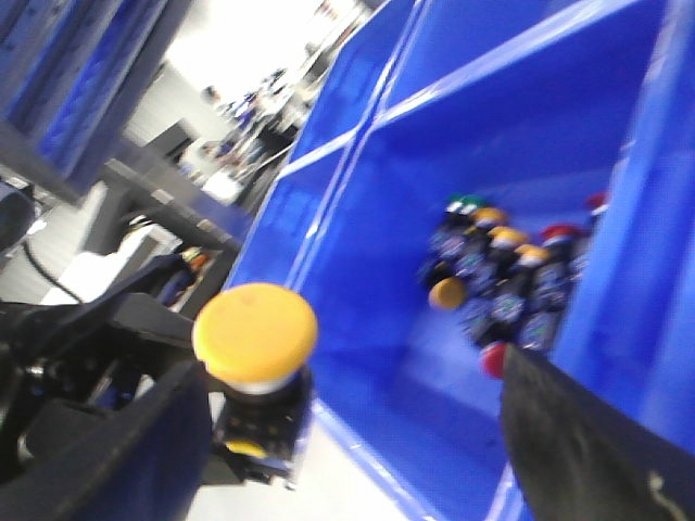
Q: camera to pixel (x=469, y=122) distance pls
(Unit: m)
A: 0.523m
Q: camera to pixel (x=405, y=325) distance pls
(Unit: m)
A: 0.666m
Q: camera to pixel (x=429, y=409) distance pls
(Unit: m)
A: 0.568m
